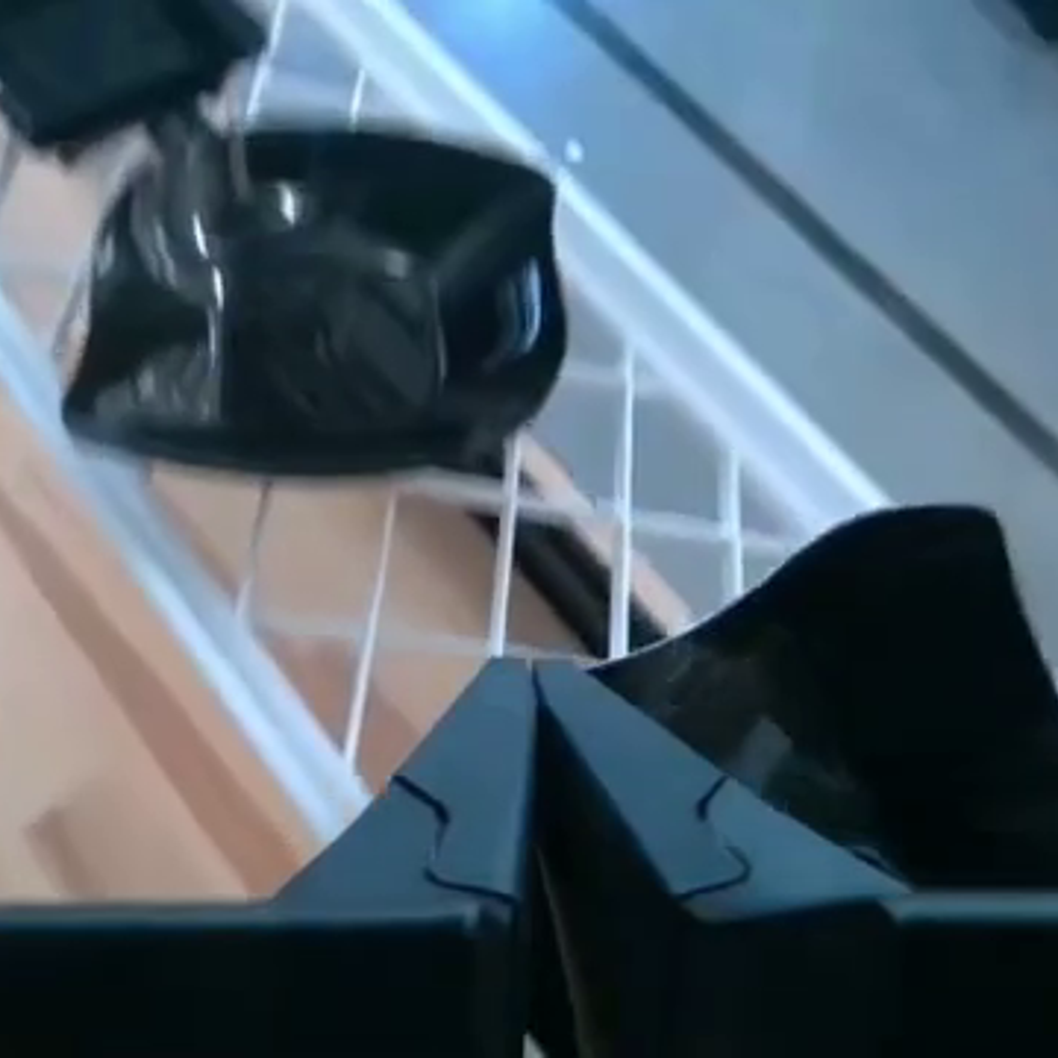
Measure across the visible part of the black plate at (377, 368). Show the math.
Physical span ≈ 8.9 cm
Opposite edges: (92, 302), (562, 302)
Apparent span = 562 - 92 = 470 px
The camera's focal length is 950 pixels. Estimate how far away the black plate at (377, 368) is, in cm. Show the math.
Distance from the camera = focal length * physical span / apparent span = 950 * 8.9 / 470 = 18.0 cm
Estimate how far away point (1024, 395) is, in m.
1.783
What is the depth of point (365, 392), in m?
0.172
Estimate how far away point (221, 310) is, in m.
0.175
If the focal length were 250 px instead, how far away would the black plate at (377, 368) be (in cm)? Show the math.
Distance from the camera = focal length * physical span / apparent span = 250 * 8.9 / 470 = 4.7 cm
